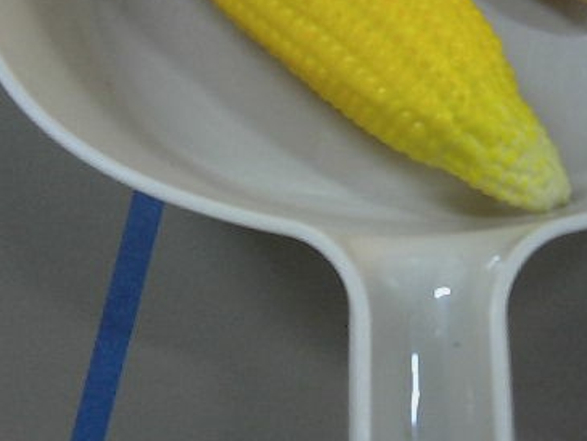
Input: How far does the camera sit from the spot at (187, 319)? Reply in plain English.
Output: The range from the camera to the spot at (187, 319) is 22.4 centimetres.
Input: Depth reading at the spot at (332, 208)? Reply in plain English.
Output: The depth of the spot at (332, 208) is 20.2 centimetres.
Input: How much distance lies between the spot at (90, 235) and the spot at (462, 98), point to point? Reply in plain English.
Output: The direct distance between the spot at (90, 235) and the spot at (462, 98) works out to 12.0 centimetres.
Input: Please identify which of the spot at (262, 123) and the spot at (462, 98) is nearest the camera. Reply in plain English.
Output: In this photo, of the spot at (262, 123) and the spot at (462, 98), the one closer to the camera is the spot at (462, 98).
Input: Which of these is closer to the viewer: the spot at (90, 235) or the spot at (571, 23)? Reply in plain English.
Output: Comparing the spot at (90, 235) with the spot at (571, 23), the nearer to the camera is the spot at (571, 23).
